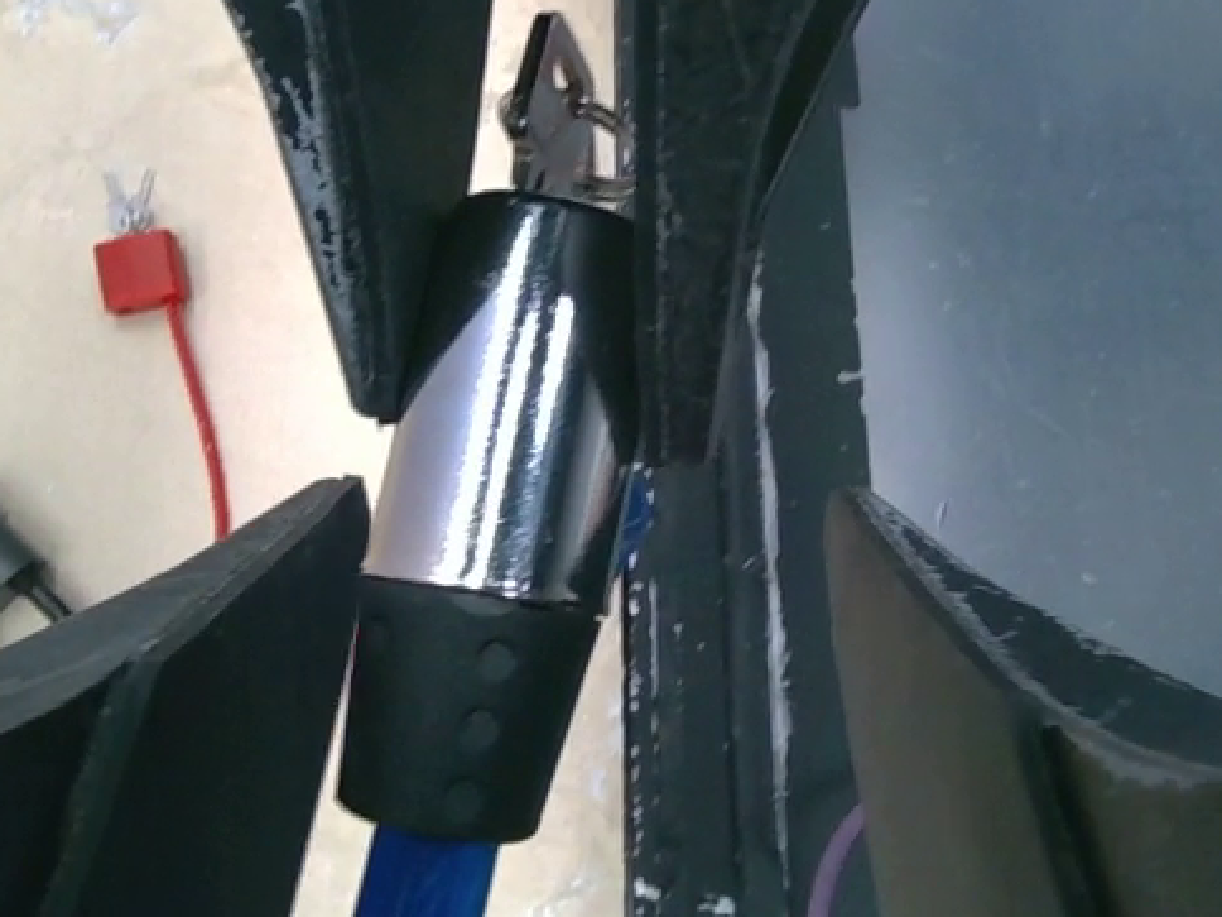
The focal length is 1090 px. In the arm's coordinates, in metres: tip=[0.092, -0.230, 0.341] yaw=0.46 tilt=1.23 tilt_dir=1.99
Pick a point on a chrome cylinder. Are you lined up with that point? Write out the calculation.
Chrome cylinder: at (496, 511)
Where the gripper would land if lowered vertically: (592, 508)
Offset right in the image ≈ -0.012 m
Offset up in the image ≈ -0.012 m
Image right, in the arm's axes = (cos(yaw), sin(yaw)) = (cos(0.46), sin(0.46)) = (0.896, 0.444)
Image up, in the arm's axes = (-sin(yaw), cos(yaw)) = (-0.444, 0.896)
Move = offset right × image right + offset up × image up = -0.012 × (0.896, 0.444) + (-0.012) × (-0.444, 0.896) = (-0.005, -0.016) m
New position = tip + move = (0.092, -0.230) + (-0.005, -0.016) = (0.087, -0.246) m
Length of the move = √((-0.005)² + (-0.016)²) = 0.017 m
Lined up (within 0.02 m)? 0.017 < 0.02, so yes
